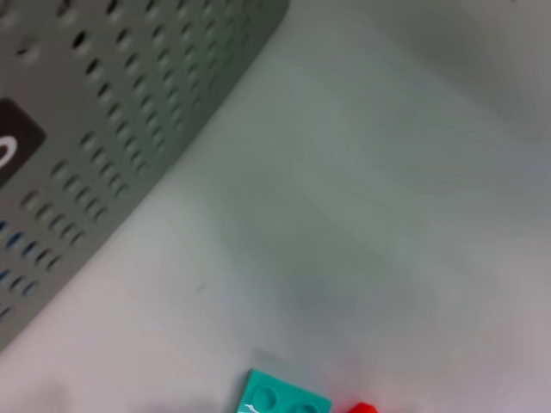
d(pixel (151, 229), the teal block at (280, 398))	8.1 cm
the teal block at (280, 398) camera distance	18.6 cm
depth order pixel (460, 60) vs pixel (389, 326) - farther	pixel (460, 60)
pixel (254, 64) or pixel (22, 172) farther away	pixel (254, 64)
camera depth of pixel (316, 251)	21.0 cm
